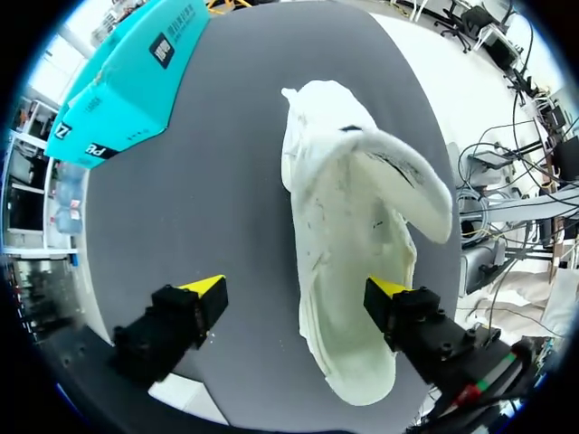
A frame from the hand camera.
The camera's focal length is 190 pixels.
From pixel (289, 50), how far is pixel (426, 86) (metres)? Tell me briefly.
Pixel (289, 50) and pixel (426, 86) are 0.244 m apart.
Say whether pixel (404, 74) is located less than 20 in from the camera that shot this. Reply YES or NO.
YES
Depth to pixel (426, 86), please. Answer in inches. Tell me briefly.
The range from the camera to pixel (426, 86) is 8.5 in.
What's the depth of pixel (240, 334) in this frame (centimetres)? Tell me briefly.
The distance from the camera to pixel (240, 334) is 19.5 cm.
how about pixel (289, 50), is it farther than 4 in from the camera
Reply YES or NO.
YES
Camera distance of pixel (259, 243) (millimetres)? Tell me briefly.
In this image, the depth of pixel (259, 243) is roughly 203 mm.
